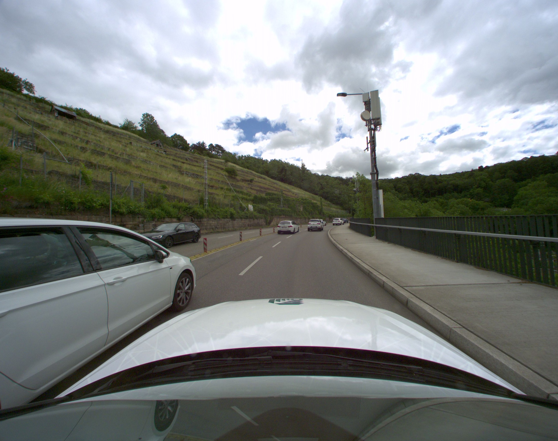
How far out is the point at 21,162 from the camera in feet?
32.1

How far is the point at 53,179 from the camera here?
11.1 m

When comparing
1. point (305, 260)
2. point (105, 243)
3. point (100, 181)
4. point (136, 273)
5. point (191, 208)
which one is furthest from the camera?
point (191, 208)

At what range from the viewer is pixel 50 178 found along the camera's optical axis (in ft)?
36.2

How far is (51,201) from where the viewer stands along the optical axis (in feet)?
33.2

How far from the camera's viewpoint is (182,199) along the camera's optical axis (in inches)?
954

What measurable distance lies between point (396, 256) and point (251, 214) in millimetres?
30261

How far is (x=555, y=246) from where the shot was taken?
12.2 feet

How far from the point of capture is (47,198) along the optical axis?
9.64 metres

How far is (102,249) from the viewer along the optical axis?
7.37ft

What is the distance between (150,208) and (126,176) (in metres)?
10.6

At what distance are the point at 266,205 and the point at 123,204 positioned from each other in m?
34.3

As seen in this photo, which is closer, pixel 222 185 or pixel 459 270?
pixel 459 270

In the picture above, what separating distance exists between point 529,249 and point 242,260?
7.62 meters

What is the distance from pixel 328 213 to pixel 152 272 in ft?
251

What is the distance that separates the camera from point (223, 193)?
39.8m

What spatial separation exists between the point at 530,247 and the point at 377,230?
872 centimetres

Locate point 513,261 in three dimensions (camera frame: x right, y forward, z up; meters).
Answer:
(4.91, 4.44, -0.90)

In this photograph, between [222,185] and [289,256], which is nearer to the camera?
[289,256]

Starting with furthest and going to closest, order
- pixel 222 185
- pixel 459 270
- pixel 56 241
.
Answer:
pixel 222 185
pixel 459 270
pixel 56 241

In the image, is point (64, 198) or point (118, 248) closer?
point (118, 248)

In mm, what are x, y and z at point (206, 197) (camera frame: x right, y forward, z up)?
(-9138, 24844, 2554)

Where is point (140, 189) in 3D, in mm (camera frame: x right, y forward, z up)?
(-11629, 17104, 2382)
